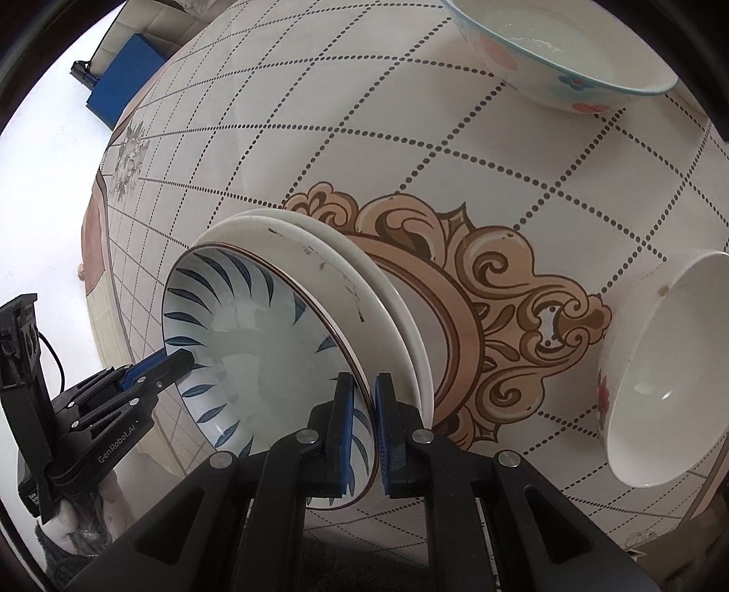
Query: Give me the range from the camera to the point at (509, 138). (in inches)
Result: The point at (509, 138) appears at a camera distance of 4.1 in.
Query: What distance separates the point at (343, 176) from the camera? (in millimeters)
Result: Along the camera's viewing axis, the point at (343, 176) is 145 mm out.
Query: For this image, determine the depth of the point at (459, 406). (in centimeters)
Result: The depth of the point at (459, 406) is 14.9 cm.
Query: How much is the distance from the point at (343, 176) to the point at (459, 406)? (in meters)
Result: The distance of the point at (343, 176) from the point at (459, 406) is about 0.148 m.
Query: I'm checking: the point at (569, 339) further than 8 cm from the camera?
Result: Yes
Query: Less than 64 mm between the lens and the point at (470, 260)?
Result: No
